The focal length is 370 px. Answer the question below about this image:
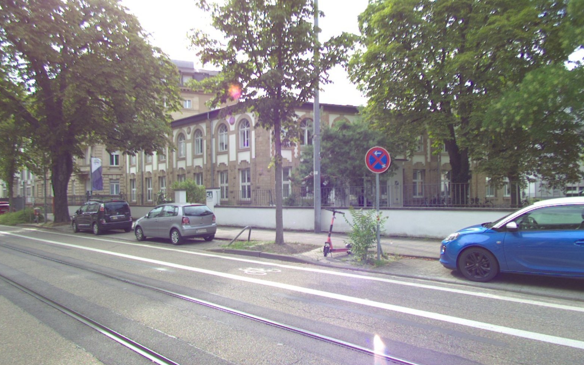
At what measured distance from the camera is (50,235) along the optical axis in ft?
58.2

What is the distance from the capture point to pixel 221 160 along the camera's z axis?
28.2 metres

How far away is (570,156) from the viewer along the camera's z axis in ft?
53.7

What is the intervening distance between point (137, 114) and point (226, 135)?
888 centimetres

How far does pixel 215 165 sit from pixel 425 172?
55.7 feet

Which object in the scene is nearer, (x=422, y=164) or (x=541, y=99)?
(x=541, y=99)

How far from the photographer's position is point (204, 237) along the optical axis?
13150 mm

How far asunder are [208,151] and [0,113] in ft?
44.9

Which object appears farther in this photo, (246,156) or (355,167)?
(246,156)

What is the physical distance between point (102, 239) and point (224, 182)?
13.0 m

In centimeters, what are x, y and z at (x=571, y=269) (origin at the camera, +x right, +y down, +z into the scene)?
(437, 133, 597)

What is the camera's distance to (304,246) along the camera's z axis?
10.6 meters

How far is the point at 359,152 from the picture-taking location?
20.2m

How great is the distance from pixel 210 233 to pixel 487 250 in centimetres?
920

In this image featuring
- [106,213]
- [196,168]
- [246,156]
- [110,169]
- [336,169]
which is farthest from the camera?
[110,169]

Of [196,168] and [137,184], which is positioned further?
[137,184]

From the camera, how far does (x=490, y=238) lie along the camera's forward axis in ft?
21.9

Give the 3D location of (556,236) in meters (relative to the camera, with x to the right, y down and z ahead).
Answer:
(4.24, 0.85, 6.13)

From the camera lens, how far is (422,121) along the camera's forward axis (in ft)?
77.4

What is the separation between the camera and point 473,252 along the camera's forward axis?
271 inches

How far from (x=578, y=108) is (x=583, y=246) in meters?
11.3

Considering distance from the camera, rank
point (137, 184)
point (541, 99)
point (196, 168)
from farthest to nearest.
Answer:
point (137, 184) → point (196, 168) → point (541, 99)

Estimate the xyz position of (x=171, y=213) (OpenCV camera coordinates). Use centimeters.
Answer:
(-439, 110, 1331)
